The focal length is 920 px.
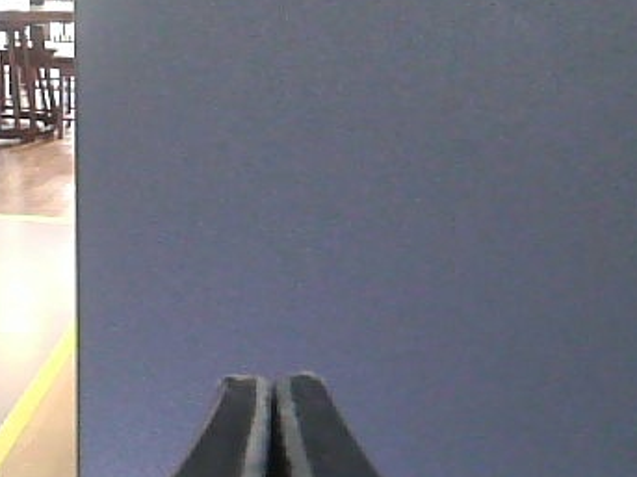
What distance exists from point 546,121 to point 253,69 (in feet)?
0.511

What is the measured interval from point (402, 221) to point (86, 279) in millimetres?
178

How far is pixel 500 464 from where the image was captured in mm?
538

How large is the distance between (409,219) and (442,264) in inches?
1.24

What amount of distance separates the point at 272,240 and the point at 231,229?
0.023m

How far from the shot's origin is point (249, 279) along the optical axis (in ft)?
1.663

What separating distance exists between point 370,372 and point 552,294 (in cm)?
10.9

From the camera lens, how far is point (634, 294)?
0.509 m

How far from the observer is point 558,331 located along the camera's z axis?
516 mm

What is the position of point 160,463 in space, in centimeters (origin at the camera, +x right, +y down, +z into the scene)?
(-9.2, 13.2, 53.6)

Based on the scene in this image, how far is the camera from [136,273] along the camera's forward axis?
1.657 feet

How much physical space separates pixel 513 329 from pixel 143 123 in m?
0.232

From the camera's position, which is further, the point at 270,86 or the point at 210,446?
the point at 270,86

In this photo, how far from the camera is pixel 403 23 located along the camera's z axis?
0.470m

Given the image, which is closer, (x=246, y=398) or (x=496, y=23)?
(x=246, y=398)

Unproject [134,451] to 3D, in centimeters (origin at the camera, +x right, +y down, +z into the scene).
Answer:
(-10.7, 12.5, 53.3)

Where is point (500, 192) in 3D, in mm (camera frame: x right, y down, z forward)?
(97, -25, 494)

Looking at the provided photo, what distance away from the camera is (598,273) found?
50.6 centimetres

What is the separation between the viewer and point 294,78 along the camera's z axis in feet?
1.566

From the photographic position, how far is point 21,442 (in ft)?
6.266

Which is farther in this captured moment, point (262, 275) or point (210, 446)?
point (262, 275)
